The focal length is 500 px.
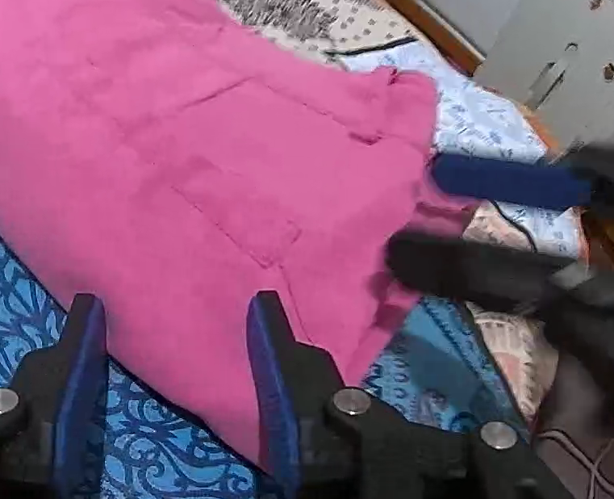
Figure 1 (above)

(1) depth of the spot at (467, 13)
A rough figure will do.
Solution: 131cm
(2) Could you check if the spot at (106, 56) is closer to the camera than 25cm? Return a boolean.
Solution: true
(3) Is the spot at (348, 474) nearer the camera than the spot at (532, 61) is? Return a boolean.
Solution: true
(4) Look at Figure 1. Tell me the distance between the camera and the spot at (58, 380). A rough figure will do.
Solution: 8cm
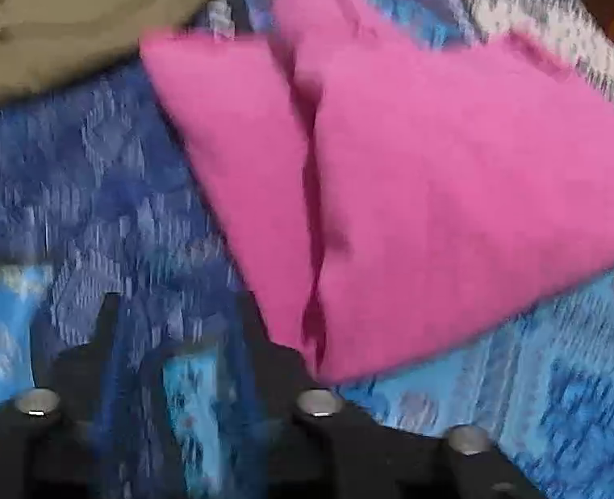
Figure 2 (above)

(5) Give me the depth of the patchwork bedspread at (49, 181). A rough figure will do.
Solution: 21cm
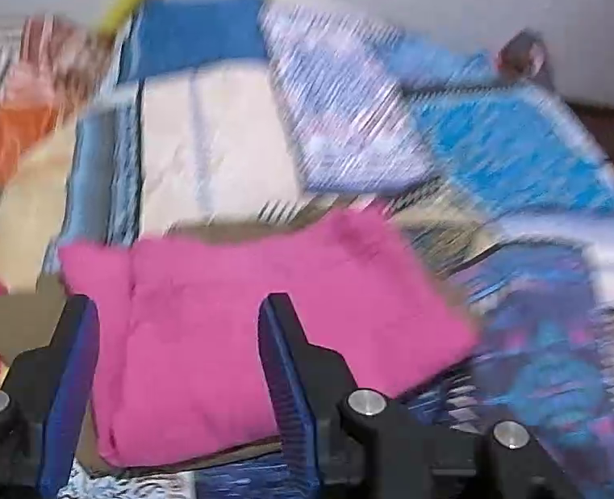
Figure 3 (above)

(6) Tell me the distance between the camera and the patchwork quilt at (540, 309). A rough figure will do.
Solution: 39cm
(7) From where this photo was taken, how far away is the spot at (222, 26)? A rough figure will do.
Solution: 63cm
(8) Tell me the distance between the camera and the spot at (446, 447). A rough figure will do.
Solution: 8cm
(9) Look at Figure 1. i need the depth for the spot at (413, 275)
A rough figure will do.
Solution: 13cm
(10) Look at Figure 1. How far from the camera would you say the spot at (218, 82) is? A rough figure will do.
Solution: 17cm
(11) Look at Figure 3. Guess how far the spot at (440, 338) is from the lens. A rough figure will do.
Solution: 34cm
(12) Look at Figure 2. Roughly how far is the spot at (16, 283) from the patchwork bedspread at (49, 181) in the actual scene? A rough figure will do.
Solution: 5cm
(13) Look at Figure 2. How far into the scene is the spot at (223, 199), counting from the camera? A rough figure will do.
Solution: 18cm
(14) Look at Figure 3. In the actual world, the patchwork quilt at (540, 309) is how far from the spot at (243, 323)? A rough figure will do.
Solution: 25cm
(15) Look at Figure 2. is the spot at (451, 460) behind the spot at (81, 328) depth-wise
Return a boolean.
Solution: false
